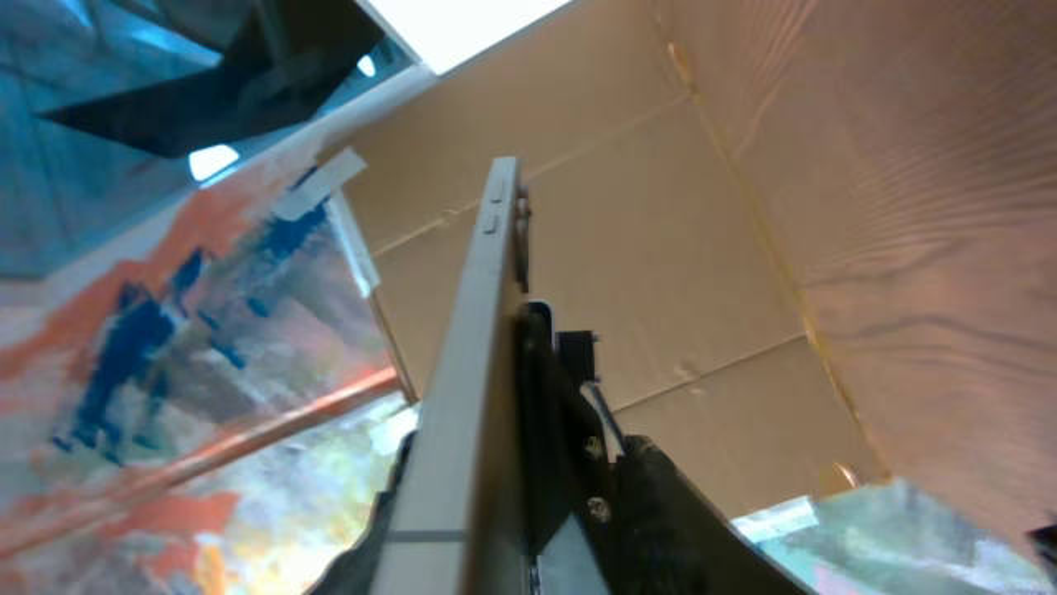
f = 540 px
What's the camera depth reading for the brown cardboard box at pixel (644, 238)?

I'd say 785 mm.

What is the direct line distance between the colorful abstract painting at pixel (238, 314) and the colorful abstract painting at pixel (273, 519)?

I'd say 372 mm.

